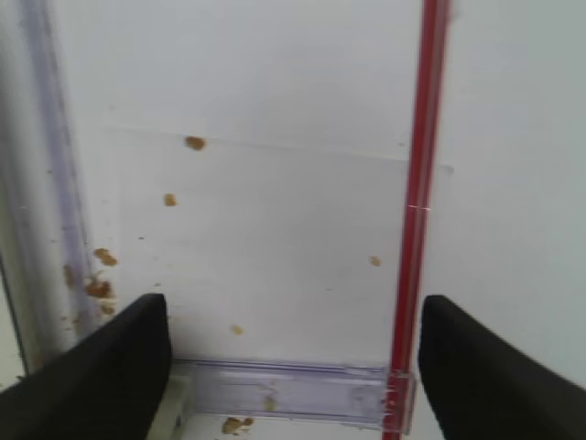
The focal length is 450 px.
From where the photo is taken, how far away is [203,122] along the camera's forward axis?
0.200 meters

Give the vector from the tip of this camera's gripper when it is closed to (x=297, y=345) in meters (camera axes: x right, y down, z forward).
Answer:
(0.001, 0.041, 0.119)

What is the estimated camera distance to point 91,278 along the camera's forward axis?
229mm

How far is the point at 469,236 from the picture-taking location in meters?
0.213

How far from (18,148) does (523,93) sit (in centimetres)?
22.4

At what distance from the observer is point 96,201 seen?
21.5cm

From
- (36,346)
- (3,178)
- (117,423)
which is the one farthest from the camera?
(36,346)

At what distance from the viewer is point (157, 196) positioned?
8.39 inches

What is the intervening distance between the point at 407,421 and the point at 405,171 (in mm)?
145

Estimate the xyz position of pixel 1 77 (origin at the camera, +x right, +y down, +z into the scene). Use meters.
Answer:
(-0.128, -0.056, 0.196)

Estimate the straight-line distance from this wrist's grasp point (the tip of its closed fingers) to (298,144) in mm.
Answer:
102

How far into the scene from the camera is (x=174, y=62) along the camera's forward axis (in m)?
0.192

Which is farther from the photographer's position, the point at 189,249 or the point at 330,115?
the point at 189,249

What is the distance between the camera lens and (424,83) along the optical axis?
0.625 feet

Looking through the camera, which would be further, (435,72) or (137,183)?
(137,183)

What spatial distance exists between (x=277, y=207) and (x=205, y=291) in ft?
0.197

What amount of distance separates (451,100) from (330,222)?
0.250 feet

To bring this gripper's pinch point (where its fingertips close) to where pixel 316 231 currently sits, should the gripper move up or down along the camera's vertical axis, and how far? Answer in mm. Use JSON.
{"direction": "up", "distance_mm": 21}

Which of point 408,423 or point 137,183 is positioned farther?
point 408,423

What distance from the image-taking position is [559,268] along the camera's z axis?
0.217 m

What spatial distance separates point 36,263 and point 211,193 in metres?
0.098

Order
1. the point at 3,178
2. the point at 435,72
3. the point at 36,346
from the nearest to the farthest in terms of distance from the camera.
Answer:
1. the point at 435,72
2. the point at 3,178
3. the point at 36,346

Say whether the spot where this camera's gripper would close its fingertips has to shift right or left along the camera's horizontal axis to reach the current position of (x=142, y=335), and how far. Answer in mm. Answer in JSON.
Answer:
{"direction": "left", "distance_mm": 34}

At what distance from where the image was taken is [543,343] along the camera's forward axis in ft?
0.759

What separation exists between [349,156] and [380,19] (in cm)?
5.8

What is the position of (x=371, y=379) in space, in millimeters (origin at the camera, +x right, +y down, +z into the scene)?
(41, 94, 243)

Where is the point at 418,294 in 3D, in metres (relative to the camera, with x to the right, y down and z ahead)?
(0.062, 0.044, 0.225)
